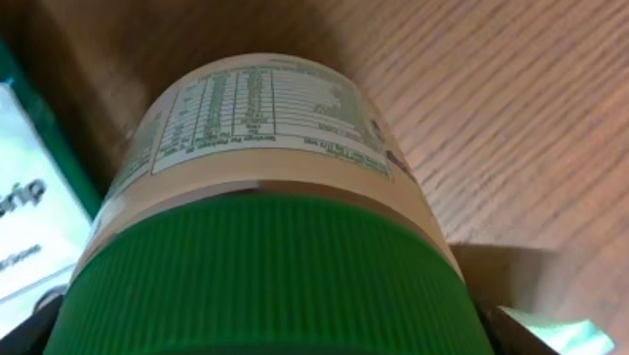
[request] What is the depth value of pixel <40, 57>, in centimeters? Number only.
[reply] 13.1
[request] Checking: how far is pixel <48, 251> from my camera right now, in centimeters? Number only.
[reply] 13.0
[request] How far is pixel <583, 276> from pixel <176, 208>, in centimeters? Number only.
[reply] 15.2
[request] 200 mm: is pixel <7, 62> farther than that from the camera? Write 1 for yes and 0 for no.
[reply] 0
